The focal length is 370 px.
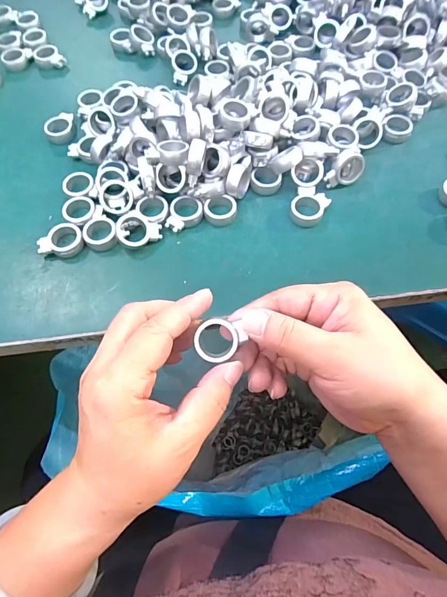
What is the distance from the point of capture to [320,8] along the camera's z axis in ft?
1.266

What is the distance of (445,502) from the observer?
0.216 meters

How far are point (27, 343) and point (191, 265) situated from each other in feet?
0.416

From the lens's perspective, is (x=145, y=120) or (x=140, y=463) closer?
(x=140, y=463)

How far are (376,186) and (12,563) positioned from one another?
1.153 ft

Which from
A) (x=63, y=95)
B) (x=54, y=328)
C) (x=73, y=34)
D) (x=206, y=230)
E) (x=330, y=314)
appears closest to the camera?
(x=330, y=314)

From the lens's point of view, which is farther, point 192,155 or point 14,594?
point 192,155

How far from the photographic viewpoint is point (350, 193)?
0.309 m

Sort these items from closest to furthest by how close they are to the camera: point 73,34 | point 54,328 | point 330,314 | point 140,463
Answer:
point 140,463
point 330,314
point 54,328
point 73,34

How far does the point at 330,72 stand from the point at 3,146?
0.309m

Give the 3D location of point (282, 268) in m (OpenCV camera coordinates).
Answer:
(0.045, -0.023, 0.281)

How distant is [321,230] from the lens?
0.964ft

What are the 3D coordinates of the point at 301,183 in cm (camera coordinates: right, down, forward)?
(6.3, -9.3, 30.3)

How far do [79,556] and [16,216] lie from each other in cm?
24.9

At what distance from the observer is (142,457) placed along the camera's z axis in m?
0.182

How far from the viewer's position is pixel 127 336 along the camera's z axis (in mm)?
200

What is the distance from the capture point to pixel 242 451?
0.805 meters

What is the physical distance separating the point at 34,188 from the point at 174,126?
0.428ft

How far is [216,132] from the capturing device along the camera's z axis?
30.2cm

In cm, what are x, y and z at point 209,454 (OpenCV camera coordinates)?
(-2.9, 31.9, 76.4)

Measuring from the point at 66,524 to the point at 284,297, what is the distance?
16.5 cm

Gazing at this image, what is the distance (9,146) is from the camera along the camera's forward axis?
0.344 metres
